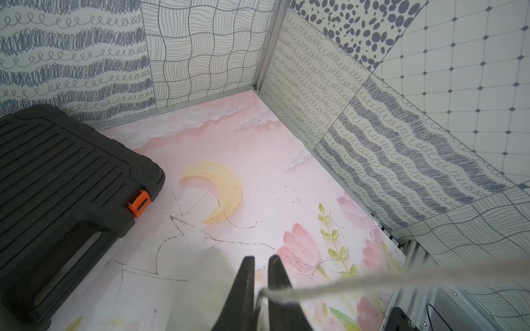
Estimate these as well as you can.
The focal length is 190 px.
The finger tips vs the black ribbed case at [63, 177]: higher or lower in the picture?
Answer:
Lower.
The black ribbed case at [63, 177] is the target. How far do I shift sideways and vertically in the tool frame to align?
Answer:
12.7 in to the left, then 2.8 in down.
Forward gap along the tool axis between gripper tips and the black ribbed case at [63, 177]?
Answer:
7.7 in.
